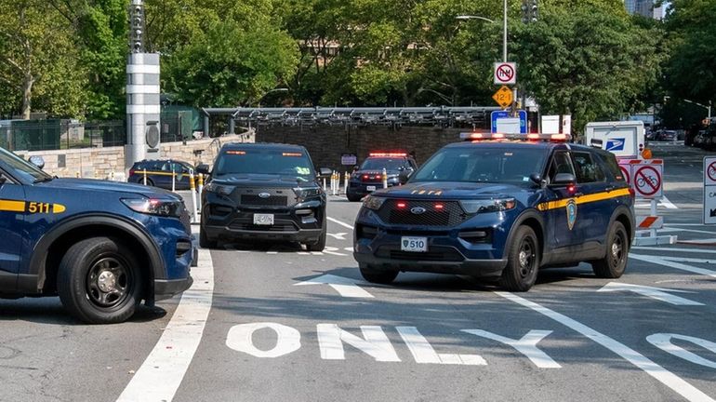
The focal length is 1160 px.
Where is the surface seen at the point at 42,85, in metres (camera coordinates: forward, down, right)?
(55.91, -5.58, -15.23)

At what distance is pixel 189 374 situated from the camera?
790cm

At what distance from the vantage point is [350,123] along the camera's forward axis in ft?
257

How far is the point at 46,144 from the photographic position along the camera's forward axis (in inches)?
1988

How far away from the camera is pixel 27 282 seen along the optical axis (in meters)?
9.63

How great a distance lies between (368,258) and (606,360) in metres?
4.83

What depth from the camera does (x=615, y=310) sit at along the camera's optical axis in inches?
460

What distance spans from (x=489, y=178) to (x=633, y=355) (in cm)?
502

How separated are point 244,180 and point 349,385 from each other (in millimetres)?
10574

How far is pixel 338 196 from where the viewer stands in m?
47.7

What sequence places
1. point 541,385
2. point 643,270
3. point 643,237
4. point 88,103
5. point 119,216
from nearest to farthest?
1. point 541,385
2. point 119,216
3. point 643,270
4. point 643,237
5. point 88,103

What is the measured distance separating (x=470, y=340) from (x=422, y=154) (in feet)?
223

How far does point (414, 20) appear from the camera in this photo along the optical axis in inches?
3130

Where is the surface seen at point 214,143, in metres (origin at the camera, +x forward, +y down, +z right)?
(66.19, -3.27, -8.20)

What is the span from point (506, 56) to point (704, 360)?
4043 centimetres

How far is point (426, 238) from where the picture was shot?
12766 mm

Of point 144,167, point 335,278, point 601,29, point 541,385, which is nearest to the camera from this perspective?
point 541,385

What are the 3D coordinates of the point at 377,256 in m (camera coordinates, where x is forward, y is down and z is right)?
(13.13, 0.63, 0.23)

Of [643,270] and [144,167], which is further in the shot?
[144,167]

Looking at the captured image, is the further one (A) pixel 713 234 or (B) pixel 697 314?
(A) pixel 713 234

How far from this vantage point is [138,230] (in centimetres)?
970

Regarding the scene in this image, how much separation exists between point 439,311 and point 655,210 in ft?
42.4

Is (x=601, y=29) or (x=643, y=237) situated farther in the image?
(x=601, y=29)
